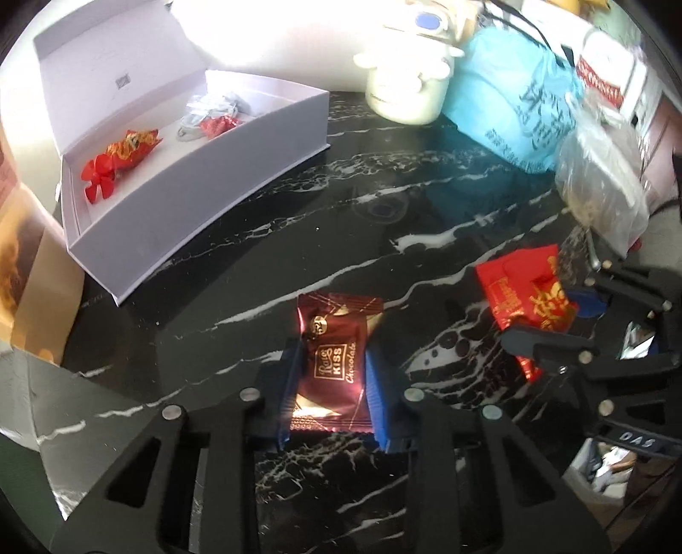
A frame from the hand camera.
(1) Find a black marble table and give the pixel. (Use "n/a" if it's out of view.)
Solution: 384,238
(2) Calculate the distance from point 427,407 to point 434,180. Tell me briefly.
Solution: It comes to 20.0 centimetres.
